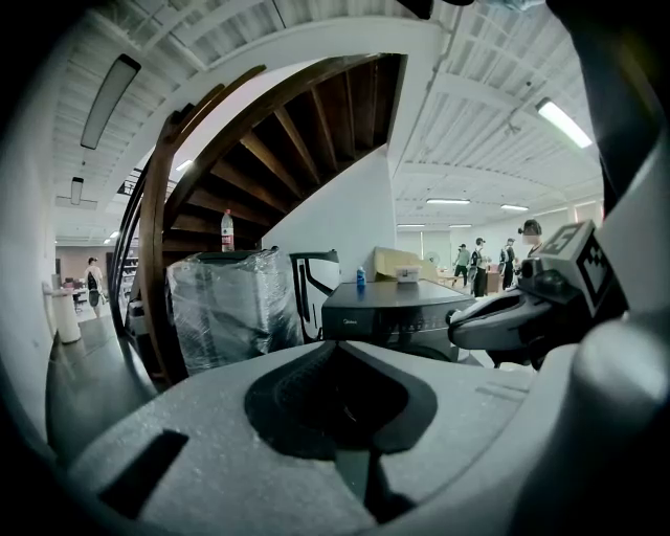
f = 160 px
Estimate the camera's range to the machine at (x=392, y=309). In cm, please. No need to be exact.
51 cm.

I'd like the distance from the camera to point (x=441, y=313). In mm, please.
489 mm.

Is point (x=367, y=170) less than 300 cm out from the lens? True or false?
True.

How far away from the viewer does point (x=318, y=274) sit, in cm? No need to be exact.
144 cm.

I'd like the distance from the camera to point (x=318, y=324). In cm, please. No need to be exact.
140 cm.

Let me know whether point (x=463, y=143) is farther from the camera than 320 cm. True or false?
False.

